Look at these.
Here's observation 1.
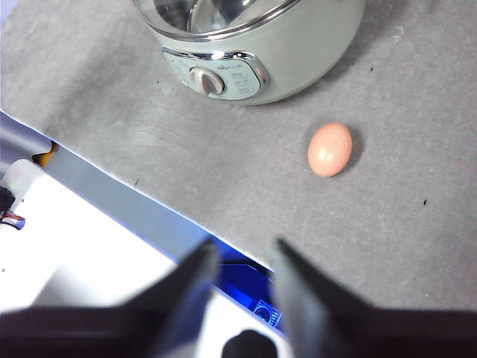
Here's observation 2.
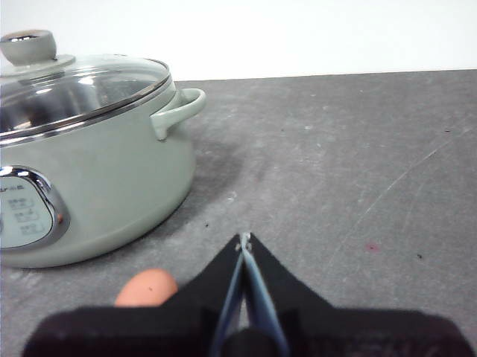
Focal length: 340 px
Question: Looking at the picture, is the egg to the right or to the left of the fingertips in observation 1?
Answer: right

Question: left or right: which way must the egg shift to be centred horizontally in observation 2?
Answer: right

